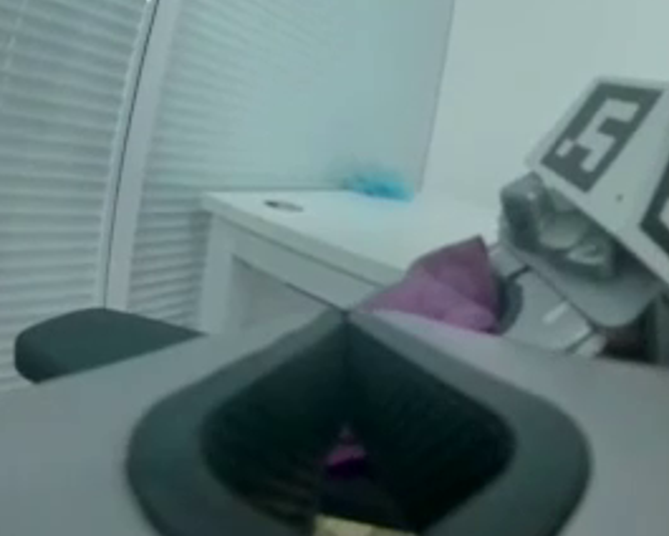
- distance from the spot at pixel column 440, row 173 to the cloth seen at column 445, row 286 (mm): 1297
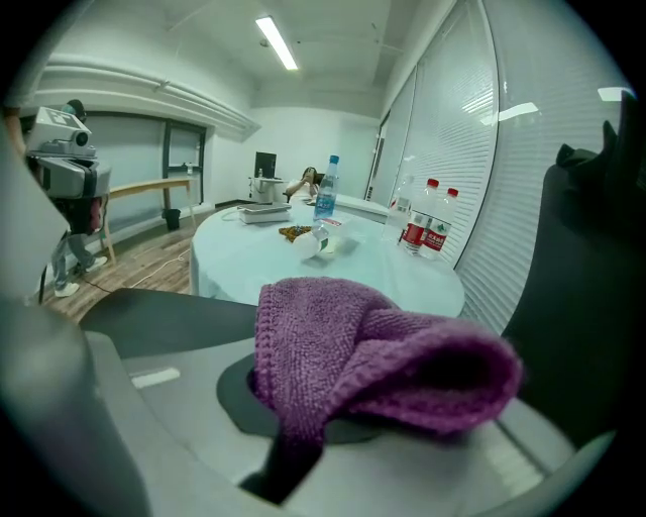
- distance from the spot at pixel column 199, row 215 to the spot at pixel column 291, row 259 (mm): 3401
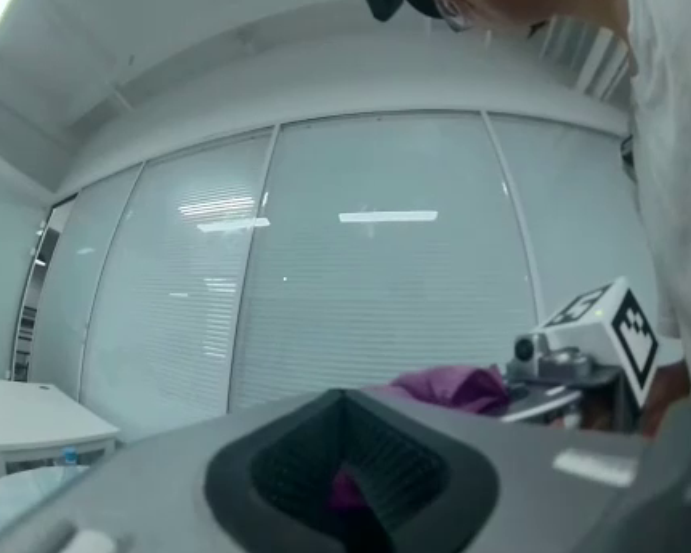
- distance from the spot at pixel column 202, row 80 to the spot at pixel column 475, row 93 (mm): 2215
